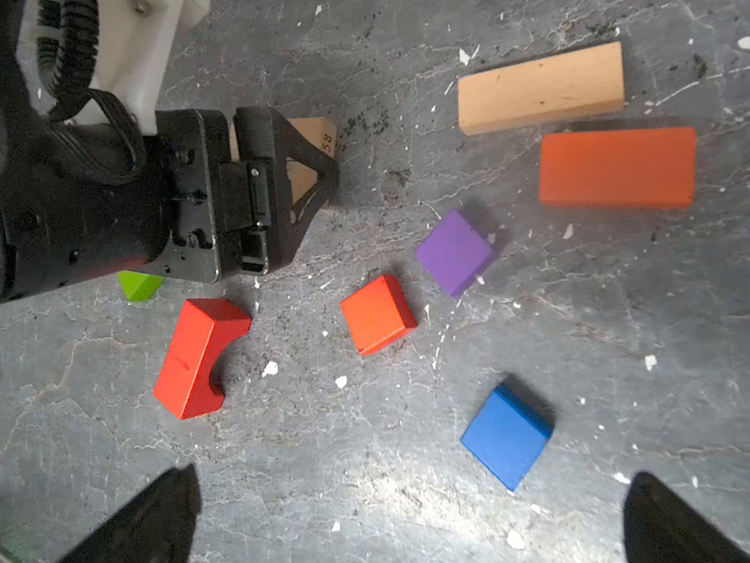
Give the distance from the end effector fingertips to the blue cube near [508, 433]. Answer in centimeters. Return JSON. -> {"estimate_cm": 11.2}
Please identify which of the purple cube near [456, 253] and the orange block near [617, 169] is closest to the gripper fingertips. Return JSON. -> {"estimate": "purple cube"}
